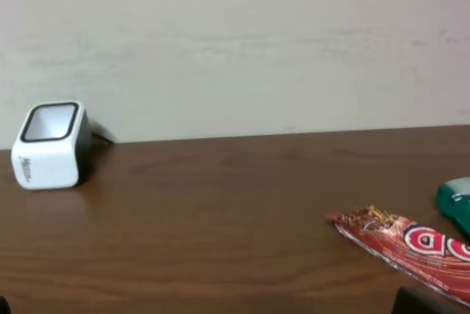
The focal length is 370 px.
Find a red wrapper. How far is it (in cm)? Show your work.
Pixel: (459, 272)
Edge pixels: (427, 284), (450, 237)
Apparent size = sqrt((450 - 427)^2 + (284 - 237)^2) = 52 px
Actual size ≈ 4.2 cm
Depth = focal length * actual size / apparent size = 370 * 4.2 / 52 = 29.9 cm
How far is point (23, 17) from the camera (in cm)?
53.4
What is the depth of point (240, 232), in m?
0.392
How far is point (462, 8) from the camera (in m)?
0.492
